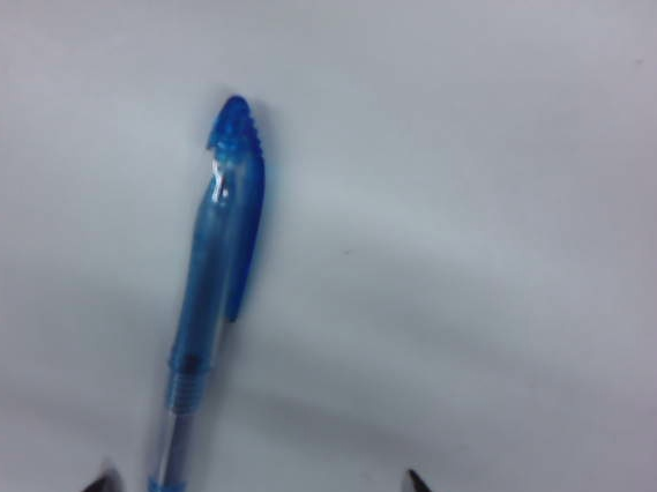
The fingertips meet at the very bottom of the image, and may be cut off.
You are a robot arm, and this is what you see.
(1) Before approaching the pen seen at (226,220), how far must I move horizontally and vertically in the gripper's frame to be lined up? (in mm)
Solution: Left: 12 mm, then up: 27 mm
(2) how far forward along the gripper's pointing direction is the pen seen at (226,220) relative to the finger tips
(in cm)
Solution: 5.3 cm
